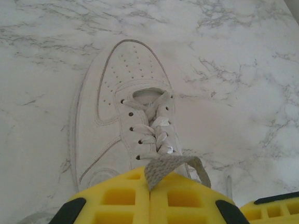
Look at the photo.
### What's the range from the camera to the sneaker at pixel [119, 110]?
It's 6.8 inches away.

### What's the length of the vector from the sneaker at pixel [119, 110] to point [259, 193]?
About 9.3 inches apart.

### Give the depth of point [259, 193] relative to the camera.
Roughly 11.0 inches from the viewpoint.

